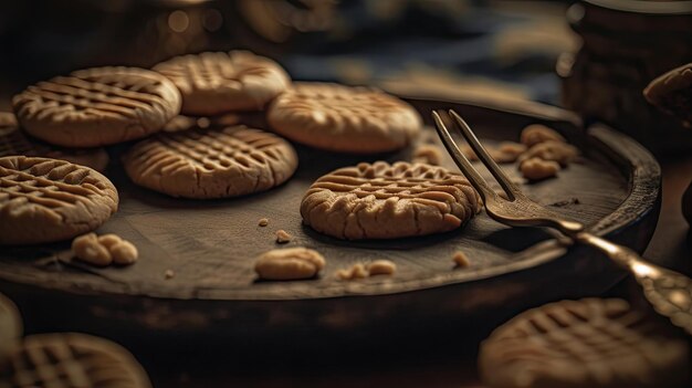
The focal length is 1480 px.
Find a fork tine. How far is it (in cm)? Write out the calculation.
Location: (486, 158)
Edges: (449, 109), (515, 197)
Size in pixels = √((515 − 449)² + (197 − 109)²) = 110 px
Physical size ≈ 3.6 cm
Distance = focal length × physical size ÷ size in pixels = 1480 × 3.6 ÷ 110 = 48.4 cm
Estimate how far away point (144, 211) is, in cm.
47.6
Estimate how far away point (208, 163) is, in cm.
49.0
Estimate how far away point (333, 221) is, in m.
0.45
